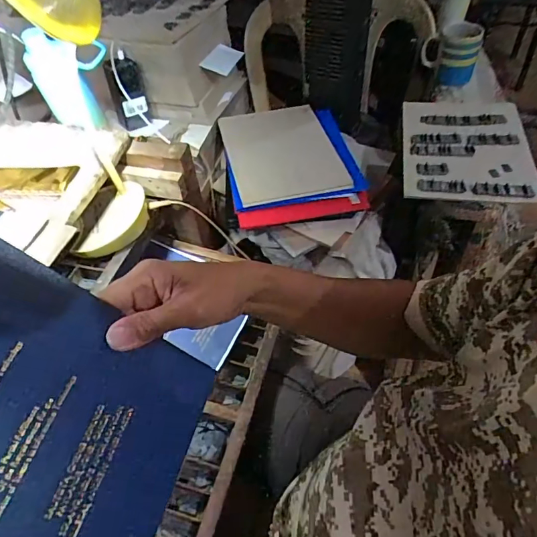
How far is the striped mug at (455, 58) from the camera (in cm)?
86.6
